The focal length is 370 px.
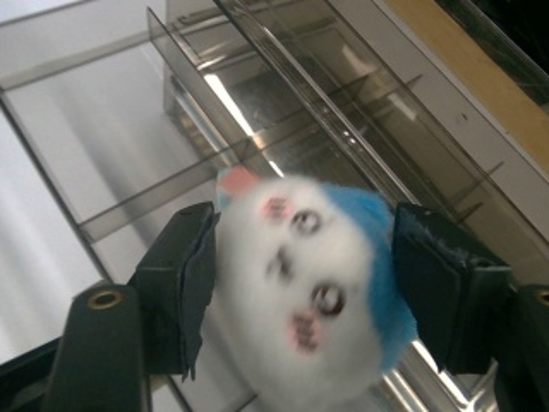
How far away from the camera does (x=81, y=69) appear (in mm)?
236

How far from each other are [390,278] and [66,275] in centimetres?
16.2

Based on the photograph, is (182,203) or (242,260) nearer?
(242,260)

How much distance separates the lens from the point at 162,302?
6.9 cm

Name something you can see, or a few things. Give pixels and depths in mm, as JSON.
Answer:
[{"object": "white-and-blue plush toy", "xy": [313, 287], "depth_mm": 86}]

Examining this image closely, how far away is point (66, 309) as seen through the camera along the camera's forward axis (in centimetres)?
17.7

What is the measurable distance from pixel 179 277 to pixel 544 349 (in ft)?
0.194

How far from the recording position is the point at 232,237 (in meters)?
0.092

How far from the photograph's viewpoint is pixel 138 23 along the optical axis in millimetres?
265

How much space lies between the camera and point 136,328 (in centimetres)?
5.8

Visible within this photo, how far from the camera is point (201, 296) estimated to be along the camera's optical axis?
8.1 cm

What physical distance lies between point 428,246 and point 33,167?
0.680ft

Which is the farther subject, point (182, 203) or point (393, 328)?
point (182, 203)

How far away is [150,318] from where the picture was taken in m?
0.069

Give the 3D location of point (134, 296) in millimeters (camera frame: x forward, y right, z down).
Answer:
(65, -25, 16)

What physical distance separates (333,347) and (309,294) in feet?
0.046

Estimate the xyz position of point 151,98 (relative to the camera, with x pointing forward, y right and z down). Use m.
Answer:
(0.241, -0.080, -0.070)
